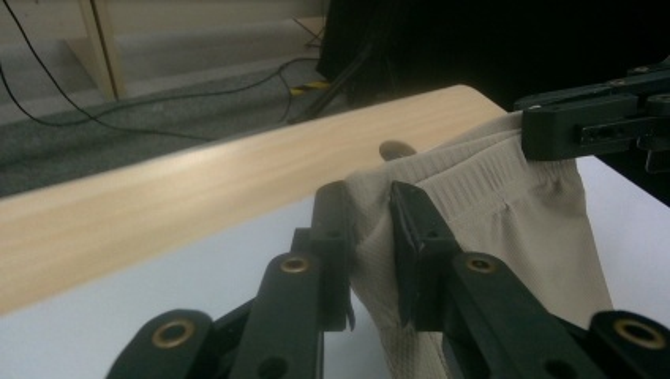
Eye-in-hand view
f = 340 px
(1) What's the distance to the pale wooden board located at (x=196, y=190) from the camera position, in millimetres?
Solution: 284
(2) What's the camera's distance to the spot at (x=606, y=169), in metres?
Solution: 0.434
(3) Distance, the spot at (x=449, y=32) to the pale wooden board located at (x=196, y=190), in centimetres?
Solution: 115.4
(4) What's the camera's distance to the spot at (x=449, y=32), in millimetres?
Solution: 1169
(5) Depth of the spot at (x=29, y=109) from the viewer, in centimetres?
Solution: 112.2
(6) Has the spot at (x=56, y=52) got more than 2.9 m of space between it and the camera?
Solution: No.
